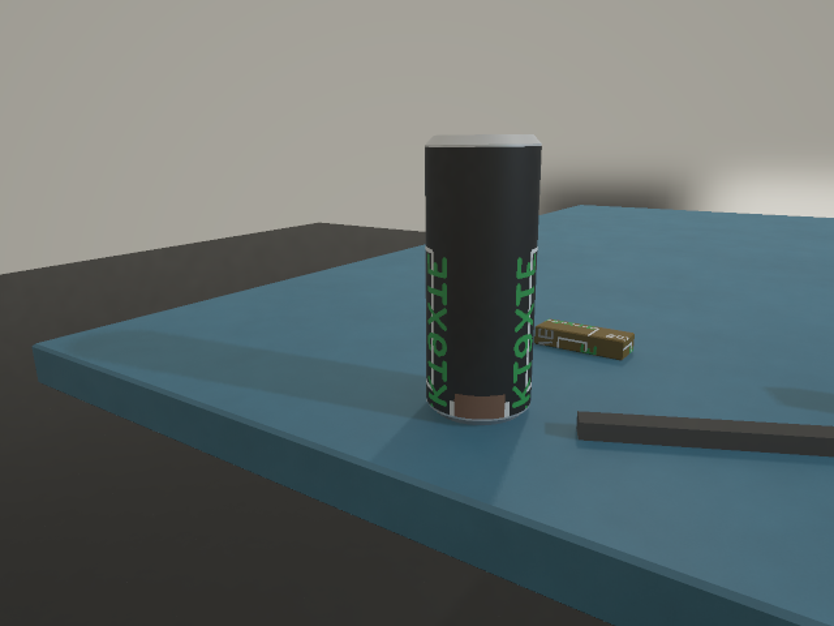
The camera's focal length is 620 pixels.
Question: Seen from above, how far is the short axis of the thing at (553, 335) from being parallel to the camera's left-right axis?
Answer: Approx. 54 degrees.

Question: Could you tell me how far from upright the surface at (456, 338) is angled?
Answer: Approx. 0 degrees.

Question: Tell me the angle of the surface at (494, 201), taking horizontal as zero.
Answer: Approx. 90 degrees.

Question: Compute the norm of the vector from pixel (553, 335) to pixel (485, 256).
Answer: Approx. 15.0 cm.

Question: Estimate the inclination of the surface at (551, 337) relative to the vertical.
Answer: Approx. 1 degree.

